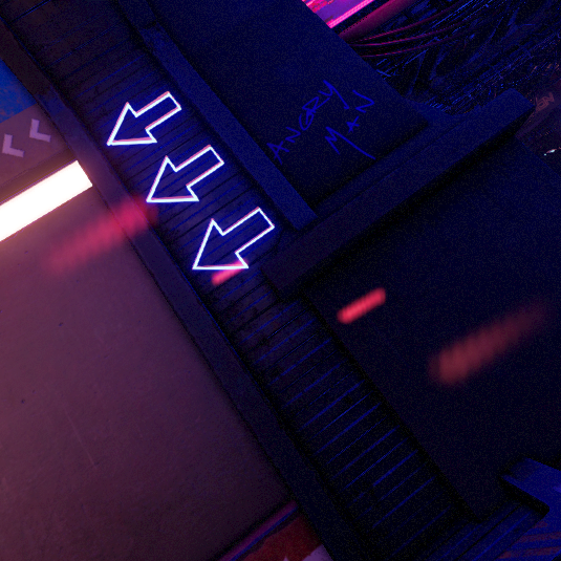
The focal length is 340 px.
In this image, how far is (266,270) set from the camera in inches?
174

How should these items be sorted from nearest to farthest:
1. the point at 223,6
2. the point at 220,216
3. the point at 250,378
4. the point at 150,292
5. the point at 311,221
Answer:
the point at 250,378
the point at 311,221
the point at 220,216
the point at 150,292
the point at 223,6

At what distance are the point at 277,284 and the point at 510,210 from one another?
3386 mm

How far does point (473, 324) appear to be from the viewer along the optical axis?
4259 mm

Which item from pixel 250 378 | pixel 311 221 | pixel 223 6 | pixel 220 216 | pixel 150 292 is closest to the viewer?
pixel 250 378

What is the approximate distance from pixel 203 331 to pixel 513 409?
159 inches

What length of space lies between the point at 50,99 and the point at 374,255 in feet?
19.7

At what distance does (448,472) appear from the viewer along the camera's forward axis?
3.86 m

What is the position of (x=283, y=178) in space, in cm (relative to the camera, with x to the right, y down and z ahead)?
(5, -157, 521)

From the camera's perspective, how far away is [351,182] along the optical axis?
5.29 metres

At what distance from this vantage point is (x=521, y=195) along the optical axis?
464 centimetres

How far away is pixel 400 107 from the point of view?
5.68m

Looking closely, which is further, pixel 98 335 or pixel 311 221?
pixel 98 335

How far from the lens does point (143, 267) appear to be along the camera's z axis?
589 cm

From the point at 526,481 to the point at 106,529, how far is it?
5.43 metres

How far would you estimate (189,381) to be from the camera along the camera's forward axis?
17.4 feet

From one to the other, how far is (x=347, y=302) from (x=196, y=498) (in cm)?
357

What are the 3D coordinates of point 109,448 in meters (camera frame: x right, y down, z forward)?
(-2.58, 2.54, 5.08)

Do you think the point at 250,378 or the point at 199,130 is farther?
the point at 199,130

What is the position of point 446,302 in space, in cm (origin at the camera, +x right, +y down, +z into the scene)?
(218, 29, 436)

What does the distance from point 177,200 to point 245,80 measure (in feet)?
8.54

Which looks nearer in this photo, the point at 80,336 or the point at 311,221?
the point at 311,221

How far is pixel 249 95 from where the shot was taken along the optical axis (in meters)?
6.02
